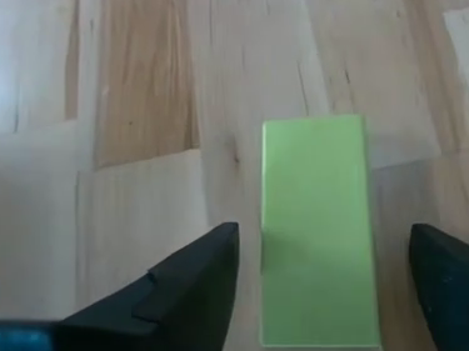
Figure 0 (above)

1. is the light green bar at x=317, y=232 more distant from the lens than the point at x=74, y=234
No.
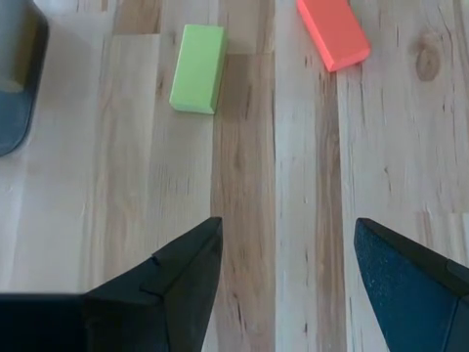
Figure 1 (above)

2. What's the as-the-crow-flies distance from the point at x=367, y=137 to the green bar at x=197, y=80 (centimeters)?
12.2cm.
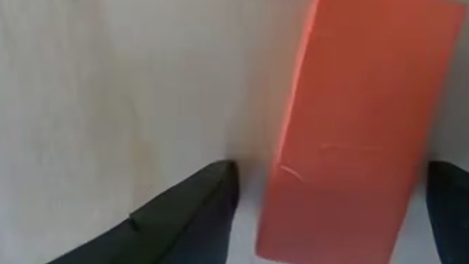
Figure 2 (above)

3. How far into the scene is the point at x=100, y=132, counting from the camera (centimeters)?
10.8cm.
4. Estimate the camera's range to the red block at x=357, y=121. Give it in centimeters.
8.8cm.
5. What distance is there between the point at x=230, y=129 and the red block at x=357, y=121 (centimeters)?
3.0cm.
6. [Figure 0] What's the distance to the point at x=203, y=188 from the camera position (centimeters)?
12.8cm.
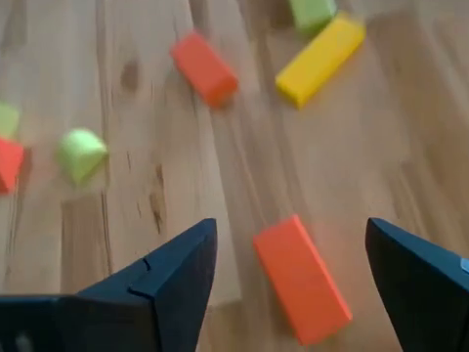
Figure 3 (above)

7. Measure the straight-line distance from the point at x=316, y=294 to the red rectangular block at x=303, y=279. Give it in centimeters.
1.0cm.
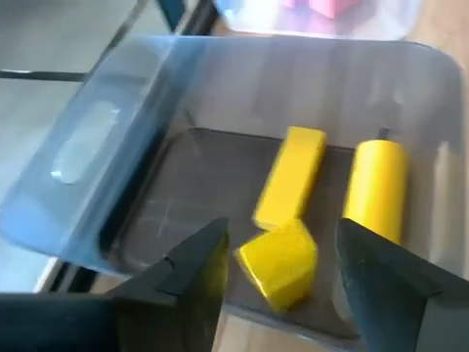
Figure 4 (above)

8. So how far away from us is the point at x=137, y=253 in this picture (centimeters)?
21.4cm.
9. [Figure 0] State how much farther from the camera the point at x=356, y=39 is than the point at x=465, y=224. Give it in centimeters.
2.7cm.
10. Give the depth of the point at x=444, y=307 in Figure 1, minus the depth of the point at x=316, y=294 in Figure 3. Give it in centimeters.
-9.8cm.
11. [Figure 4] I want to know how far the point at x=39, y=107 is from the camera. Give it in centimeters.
189.0cm.
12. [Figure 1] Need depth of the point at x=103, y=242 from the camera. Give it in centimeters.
21.9cm.
